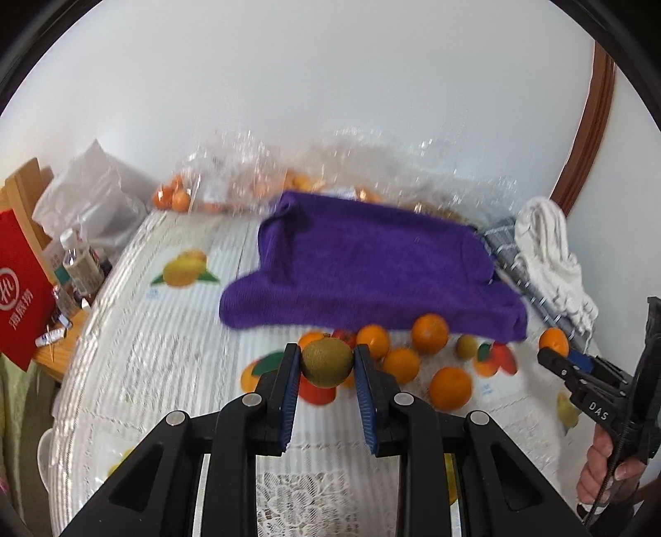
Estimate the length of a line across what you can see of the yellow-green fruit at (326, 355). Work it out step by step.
True size ≈ 2.4 cm
Edge pixels: (326, 337), (326, 388)
Size in pixels = 388 - 337 = 51 px
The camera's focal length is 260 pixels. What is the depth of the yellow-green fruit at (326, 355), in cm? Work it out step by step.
Depth = focal length * true size / size in pixels = 260 * 2.4 / 51 = 12.2 cm
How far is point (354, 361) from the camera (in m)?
0.116
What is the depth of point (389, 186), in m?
0.404
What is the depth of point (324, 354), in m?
0.112
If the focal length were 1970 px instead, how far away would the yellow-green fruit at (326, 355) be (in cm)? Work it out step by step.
Depth = focal length * true size / size in pixels = 1970 * 2.4 / 51 = 92.7 cm
